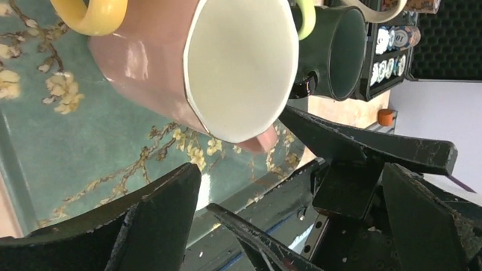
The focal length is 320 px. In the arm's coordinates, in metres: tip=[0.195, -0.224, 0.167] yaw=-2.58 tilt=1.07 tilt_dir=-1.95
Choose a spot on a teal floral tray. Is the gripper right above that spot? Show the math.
Teal floral tray: at (83, 146)
Going straight down, the gripper lands at: (119, 119)
Error right in the image: about -0.026 m
Error up in the image: about -0.013 m
Image right, in the arm's axes = (cos(yaw), sin(yaw)) = (cos(-2.58), sin(-2.58)) = (-0.846, -0.533)
Image up, in the arm's axes = (-sin(yaw), cos(yaw)) = (0.533, -0.846)
Move = error right * image right + error up * image up = -0.026 * (-0.846, -0.533) + (-0.013) * (0.533, -0.846) = (0.015, 0.025) m
New position = tip + move = (0.195, -0.224) + (0.015, 0.025) = (0.210, -0.199) m
Length of the move = sqrt(0.015^2 + 0.025^2) = 0.029 m
Lined up (within 0.02 m)? 0.029 >= 0.02, so no
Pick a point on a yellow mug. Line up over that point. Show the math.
Yellow mug: at (92, 19)
Going straight down, the gripper lands at: (119, 119)
Error right in the image: about -0.049 m
Error up in the image: about 0.067 m
Image right, in the arm's axes = (cos(yaw), sin(yaw)) = (cos(-2.58), sin(-2.58)) = (-0.846, -0.533)
Image up, in the arm's axes = (-sin(yaw), cos(yaw)) = (0.533, -0.846)
Move = error right * image right + error up * image up = -0.049 * (-0.846, -0.533) + 0.067 * (0.533, -0.846) = (0.077, -0.031) m
New position = tip + move = (0.195, -0.224) + (0.077, -0.031) = (0.272, -0.255) m
Length of the move = sqrt(0.077^2 + (-0.031)^2) = 0.083 m
Lined up before the move (within 0.02 m)? 0.083 >= 0.02, so no
